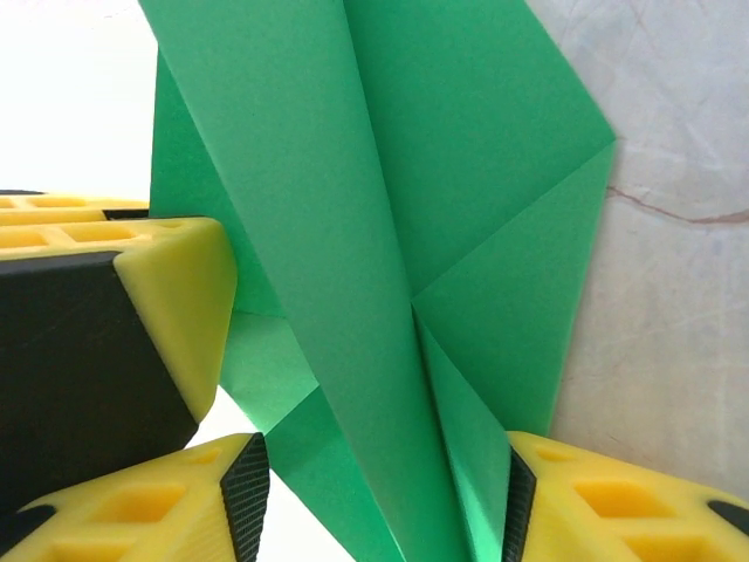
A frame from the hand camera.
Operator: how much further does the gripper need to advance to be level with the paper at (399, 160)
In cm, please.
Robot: Approximately 3.3 cm.
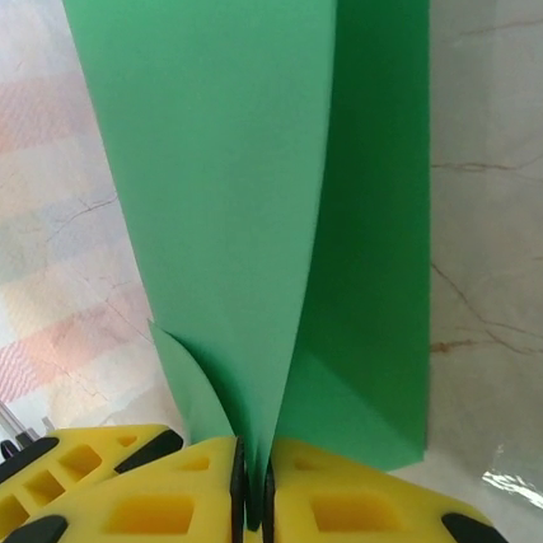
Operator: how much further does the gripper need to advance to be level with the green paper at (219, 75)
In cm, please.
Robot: Approximately 3.3 cm.
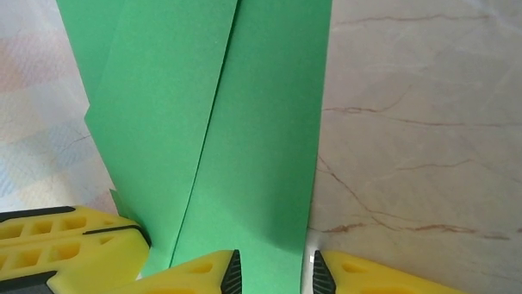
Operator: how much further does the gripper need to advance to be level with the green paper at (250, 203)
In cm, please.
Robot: Approximately 1.3 cm.
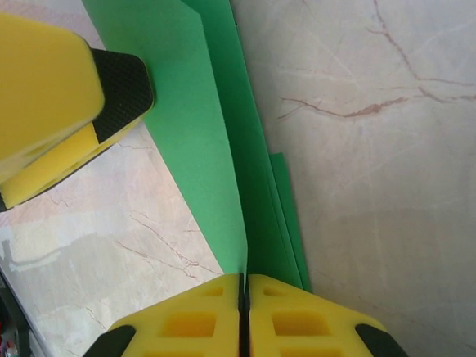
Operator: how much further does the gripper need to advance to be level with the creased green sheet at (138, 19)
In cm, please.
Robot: Approximately 4.2 cm.
